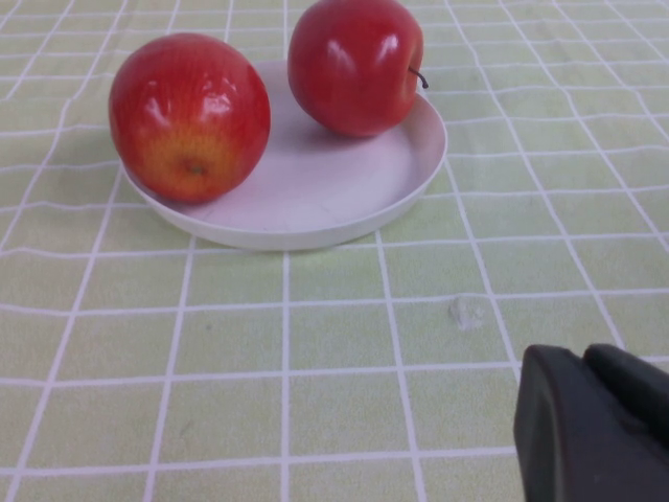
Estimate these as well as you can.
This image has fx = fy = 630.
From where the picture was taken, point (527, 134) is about 408mm away.
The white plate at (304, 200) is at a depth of 354mm.
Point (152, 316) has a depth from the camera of 295mm.
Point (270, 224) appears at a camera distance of 339mm.
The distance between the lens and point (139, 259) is 323mm.
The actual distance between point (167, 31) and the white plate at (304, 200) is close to 265mm.
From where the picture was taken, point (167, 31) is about 530mm away.
